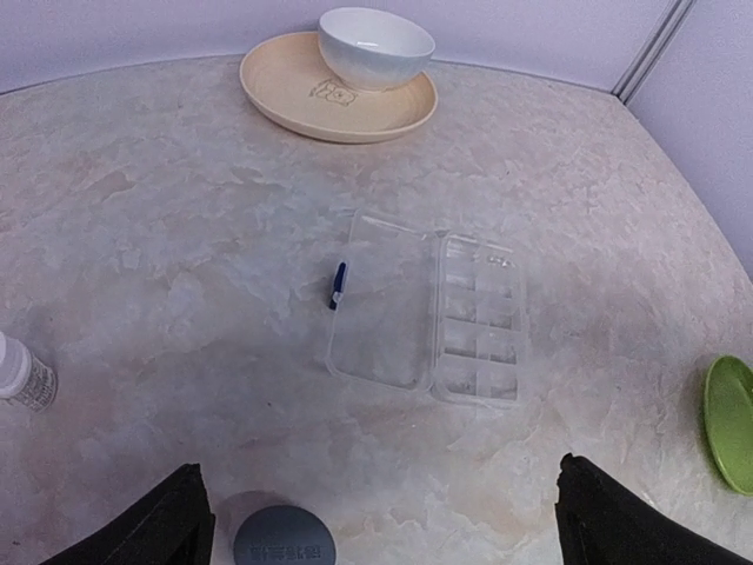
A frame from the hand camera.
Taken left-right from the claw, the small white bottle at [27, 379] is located 18.6 centimetres left.
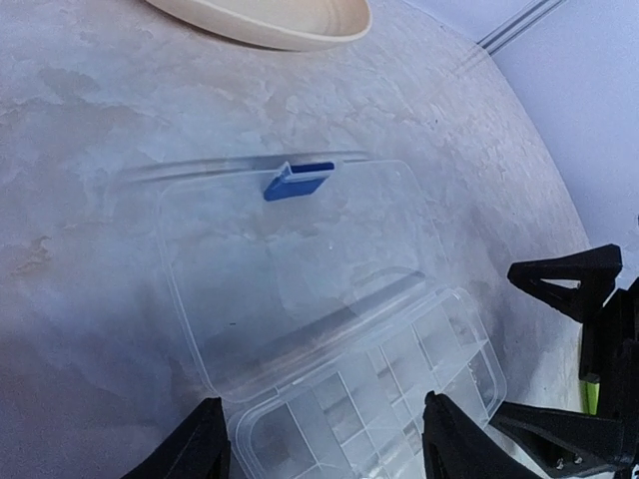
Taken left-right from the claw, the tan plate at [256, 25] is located 3.0 centimetres left.
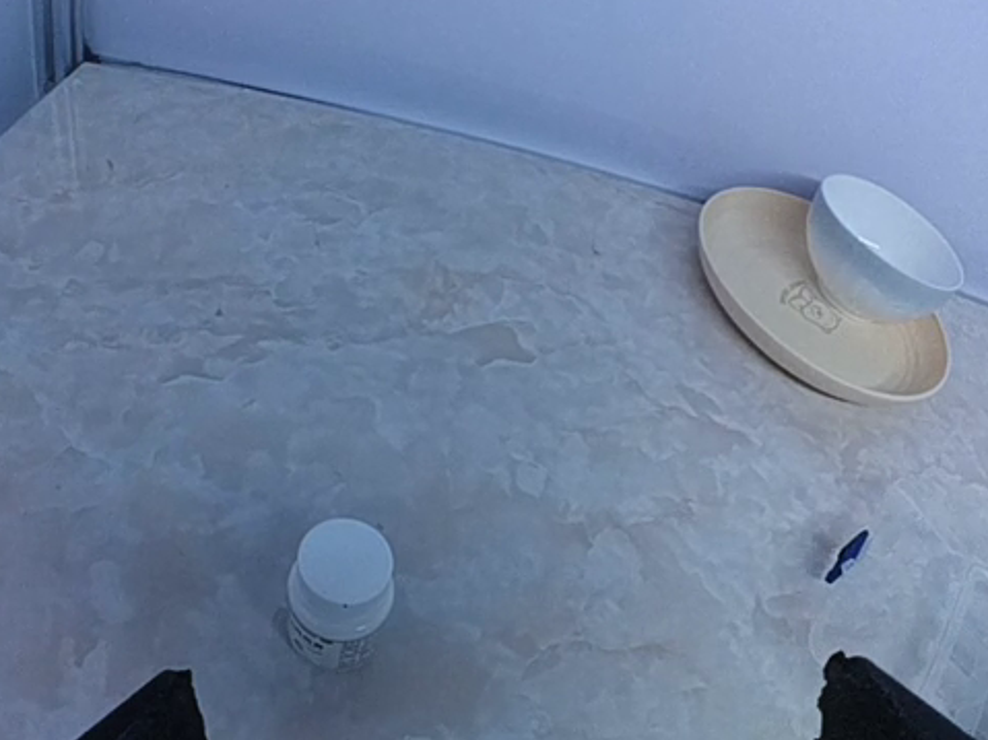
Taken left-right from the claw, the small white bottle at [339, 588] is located 4.7 centimetres left.
